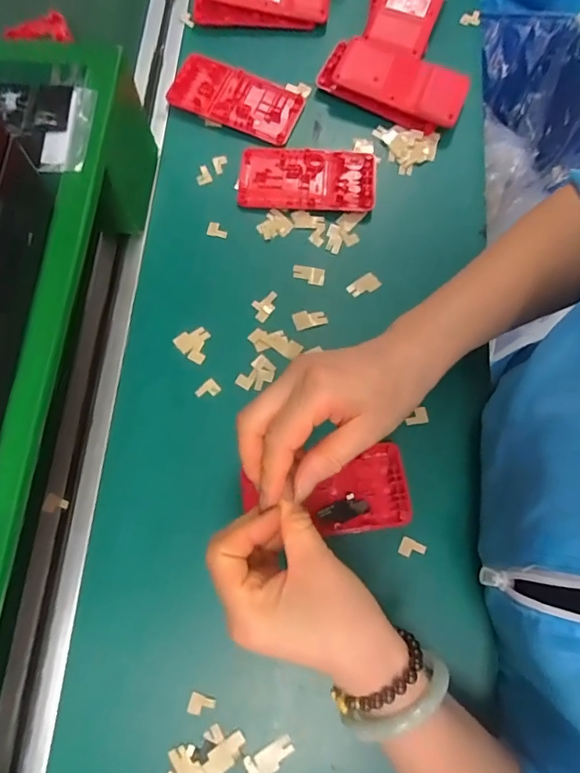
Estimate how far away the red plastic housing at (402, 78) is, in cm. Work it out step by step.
Opposite edges: (327, 58), (461, 112)
True size ≈ 13.8 cm
Size in pixels = √((461 − 327)² + (112 − 58)²) = 144 px
Focal length ≈ 490 px
Distance from the camera = focal length × true size ÷ size in pixels = 490 × 13.8 ÷ 144 = 47.0 cm
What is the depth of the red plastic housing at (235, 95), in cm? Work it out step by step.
Opposite edges: (175, 77), (296, 123)
True size ≈ 12.4 cm
Size in pixels = √((296 − 175)² + (123 − 77)²) = 129 px
Distance from the camera = focal length × true size ÷ size in pixels = 490 × 12.4 ÷ 129 = 47.1 cm
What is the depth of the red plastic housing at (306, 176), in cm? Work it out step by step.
Opposite edges: (238, 177), (376, 183)
True size ≈ 12.5 cm
Size in pixels = √((376 − 238)² + (183 − 177)²) = 138 px
Distance from the camera = focal length × true size ÷ size in pixels = 490 × 12.5 ÷ 138 = 44.4 cm
